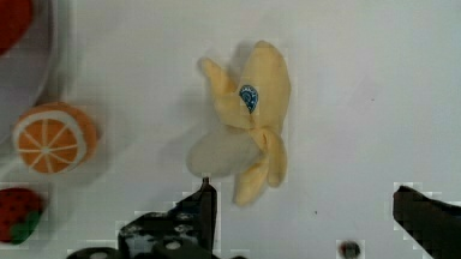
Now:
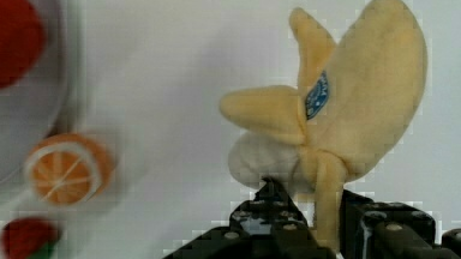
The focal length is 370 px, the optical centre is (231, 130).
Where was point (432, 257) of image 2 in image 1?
on the gripper
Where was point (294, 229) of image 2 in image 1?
on the gripper
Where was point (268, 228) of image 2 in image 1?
on the gripper
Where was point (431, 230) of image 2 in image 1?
on the gripper
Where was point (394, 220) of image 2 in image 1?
on the gripper
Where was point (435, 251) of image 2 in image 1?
on the gripper
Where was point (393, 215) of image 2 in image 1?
on the gripper
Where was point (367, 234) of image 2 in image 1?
on the gripper
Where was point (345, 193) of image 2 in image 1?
on the gripper
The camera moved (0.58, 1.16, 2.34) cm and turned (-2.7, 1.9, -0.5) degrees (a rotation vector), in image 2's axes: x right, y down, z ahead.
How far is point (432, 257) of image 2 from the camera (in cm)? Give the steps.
Same point in image 1: it moves with the camera, so can't triangulate
Depth by eye ≈ 9.1 cm
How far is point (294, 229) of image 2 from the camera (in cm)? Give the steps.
Same point in image 1: it moves with the camera, so can't triangulate
Depth by eye ≈ 11.3 cm
